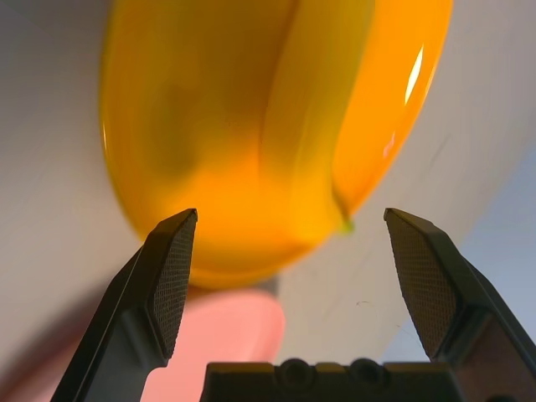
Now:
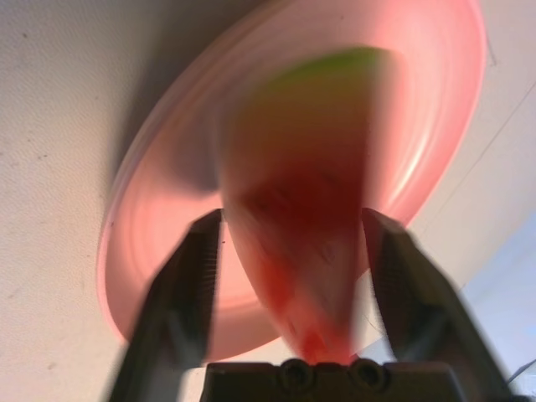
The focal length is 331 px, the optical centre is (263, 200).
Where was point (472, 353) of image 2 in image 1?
on the gripper
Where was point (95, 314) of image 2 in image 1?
out of view
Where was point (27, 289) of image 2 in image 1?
out of view
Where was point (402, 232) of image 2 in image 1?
on the gripper
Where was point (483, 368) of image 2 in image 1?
on the gripper
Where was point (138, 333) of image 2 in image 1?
on the gripper
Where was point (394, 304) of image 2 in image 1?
on the gripper
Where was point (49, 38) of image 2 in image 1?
out of view
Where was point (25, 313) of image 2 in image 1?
out of view
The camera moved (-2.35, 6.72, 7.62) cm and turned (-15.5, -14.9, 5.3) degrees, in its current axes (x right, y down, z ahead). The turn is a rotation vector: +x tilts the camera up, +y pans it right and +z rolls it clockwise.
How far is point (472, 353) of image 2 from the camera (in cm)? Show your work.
In image 1: it moves with the camera, so can't triangulate
Estimated depth ≈ 6.7 cm
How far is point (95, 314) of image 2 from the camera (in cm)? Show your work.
In image 1: out of view, so can't triangulate
Estimated depth ≈ 15.8 cm
